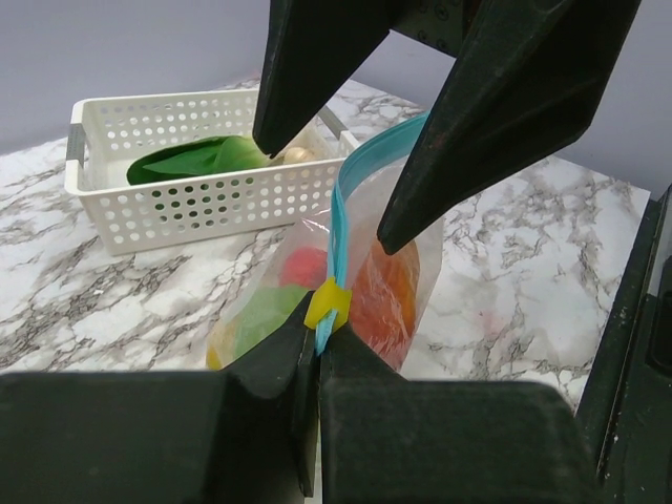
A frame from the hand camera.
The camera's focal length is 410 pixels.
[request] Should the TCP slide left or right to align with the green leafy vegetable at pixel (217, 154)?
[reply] left
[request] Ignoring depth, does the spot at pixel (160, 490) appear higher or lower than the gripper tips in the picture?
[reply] lower
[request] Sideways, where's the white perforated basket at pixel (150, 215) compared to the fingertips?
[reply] left by 17.8 centimeters
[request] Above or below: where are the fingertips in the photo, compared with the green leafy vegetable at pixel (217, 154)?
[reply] below
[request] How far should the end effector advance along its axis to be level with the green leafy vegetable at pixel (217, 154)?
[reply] roughly 28.4 centimeters
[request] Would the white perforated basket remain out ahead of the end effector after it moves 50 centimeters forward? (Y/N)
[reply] N
